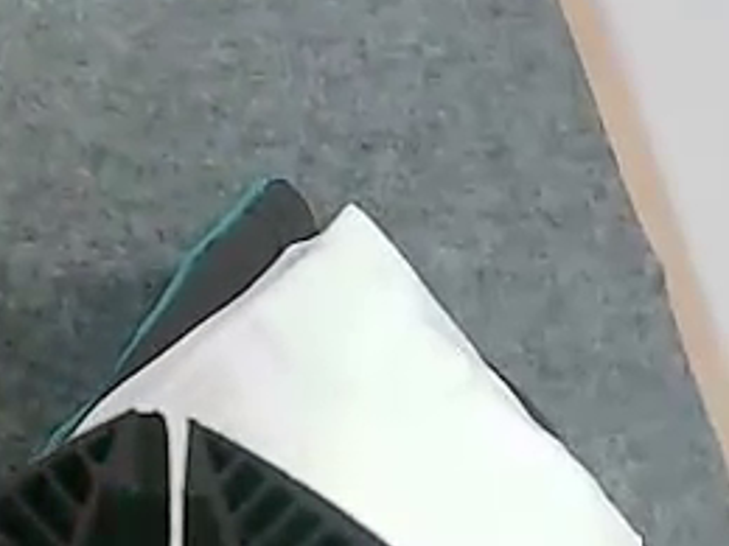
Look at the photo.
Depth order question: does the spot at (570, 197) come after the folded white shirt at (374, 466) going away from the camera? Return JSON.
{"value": true}
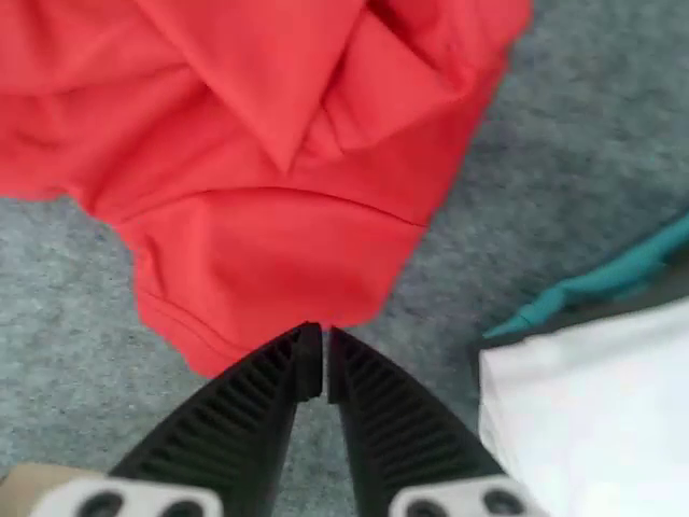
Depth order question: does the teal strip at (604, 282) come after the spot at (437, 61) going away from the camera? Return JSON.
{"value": true}
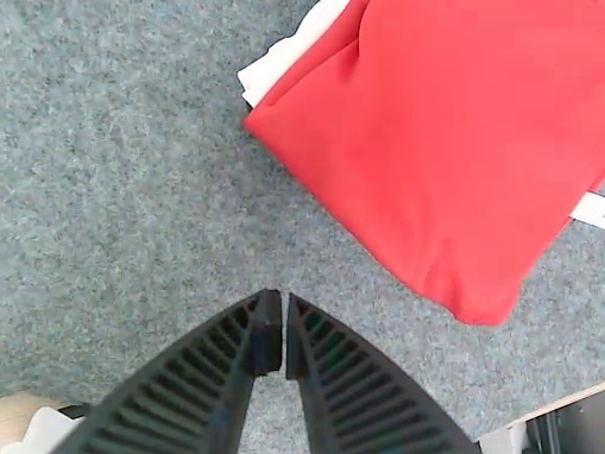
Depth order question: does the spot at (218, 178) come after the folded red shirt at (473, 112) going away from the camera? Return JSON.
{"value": true}
